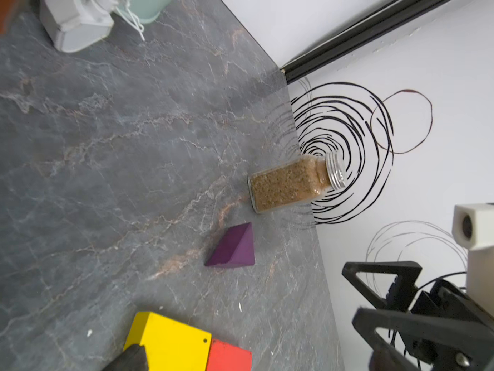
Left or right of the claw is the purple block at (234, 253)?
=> left
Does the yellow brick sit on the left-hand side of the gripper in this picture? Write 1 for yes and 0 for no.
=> 1
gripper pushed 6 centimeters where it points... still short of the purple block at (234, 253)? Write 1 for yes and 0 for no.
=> 1
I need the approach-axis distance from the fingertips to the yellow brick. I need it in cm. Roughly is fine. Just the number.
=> 5
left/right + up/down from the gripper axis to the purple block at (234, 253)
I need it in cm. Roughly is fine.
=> 2 left / 4 down
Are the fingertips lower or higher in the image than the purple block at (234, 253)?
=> lower
